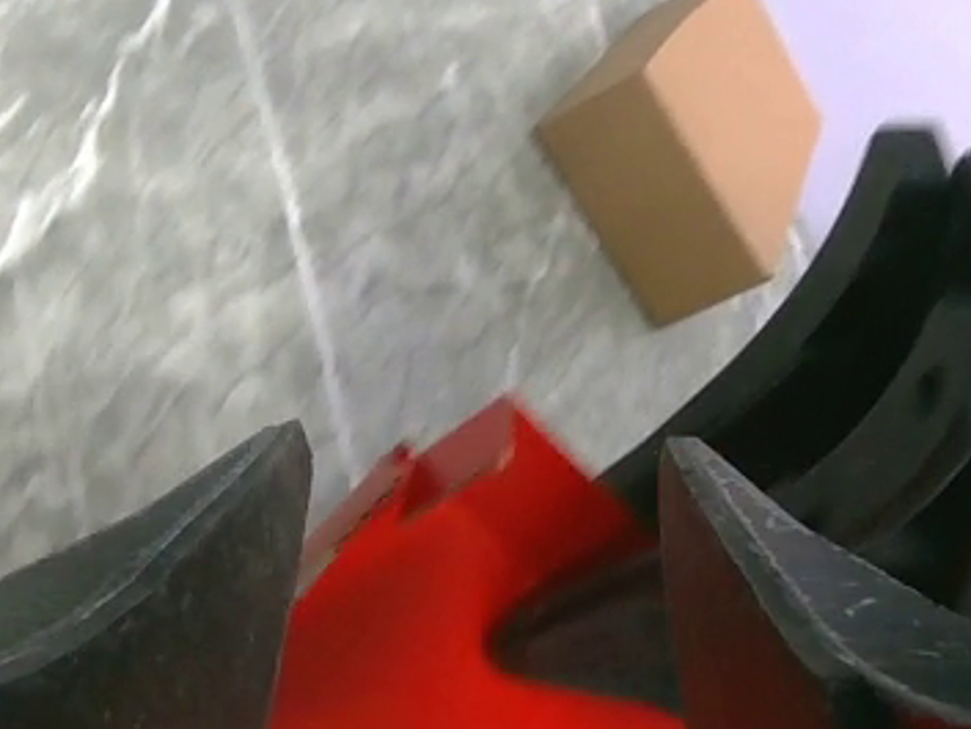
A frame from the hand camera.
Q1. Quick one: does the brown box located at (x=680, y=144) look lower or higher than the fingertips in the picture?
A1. Higher

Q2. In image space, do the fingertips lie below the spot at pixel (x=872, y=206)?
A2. Yes

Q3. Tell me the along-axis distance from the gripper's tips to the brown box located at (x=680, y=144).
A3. Around 0.213 meters

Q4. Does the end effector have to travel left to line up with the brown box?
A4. No

